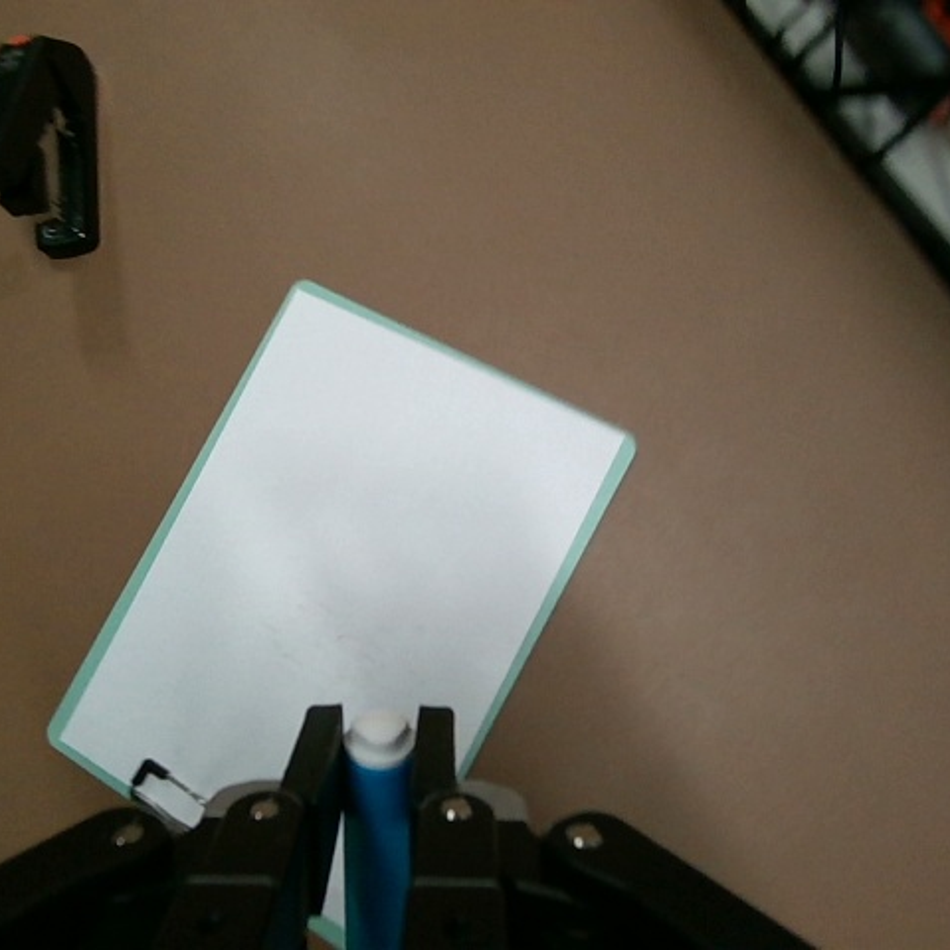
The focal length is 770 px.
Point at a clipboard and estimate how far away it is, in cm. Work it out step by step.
Location: (353, 576)
Endpoints: (171, 506), (512, 687)
Size in the image = sqrt((512 - 171)^2 + (687 - 506)^2) = 386 px
Actual size ≈ 22.2 cm
Depth = focal length * actual size / size in the image = 770 * 22.2 / 386 = 44.3 cm
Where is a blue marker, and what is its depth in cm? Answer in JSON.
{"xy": [380, 842], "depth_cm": 15.2}
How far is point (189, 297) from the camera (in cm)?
47.1
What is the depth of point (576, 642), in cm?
40.0
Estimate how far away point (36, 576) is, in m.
0.461
